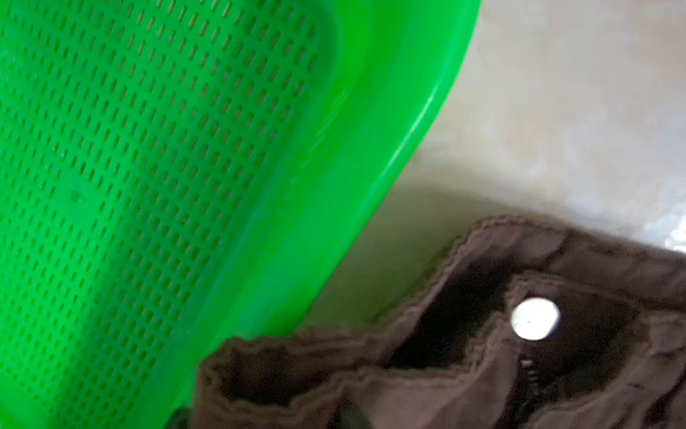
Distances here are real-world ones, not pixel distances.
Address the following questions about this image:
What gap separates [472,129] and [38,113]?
0.749 ft

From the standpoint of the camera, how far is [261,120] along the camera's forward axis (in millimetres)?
188

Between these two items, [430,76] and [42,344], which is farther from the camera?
[42,344]

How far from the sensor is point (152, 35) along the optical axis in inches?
7.40

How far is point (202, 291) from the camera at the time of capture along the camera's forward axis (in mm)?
207

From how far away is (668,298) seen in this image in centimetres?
17.8

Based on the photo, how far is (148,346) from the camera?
0.217 metres

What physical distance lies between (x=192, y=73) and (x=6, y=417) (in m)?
0.247

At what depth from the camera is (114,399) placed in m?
0.225

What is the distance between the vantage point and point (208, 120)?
19.1cm

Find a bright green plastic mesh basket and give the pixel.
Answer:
[118,167]

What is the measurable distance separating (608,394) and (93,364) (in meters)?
0.252

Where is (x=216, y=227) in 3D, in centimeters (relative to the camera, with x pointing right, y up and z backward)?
(-6.5, -0.6, -20.0)

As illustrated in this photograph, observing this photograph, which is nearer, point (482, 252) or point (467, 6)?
point (467, 6)

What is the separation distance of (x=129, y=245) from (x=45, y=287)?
70 mm

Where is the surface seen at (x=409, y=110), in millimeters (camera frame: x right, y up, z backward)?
(13, 21, -90)

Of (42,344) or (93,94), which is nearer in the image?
(93,94)

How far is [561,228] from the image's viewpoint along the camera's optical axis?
0.173m
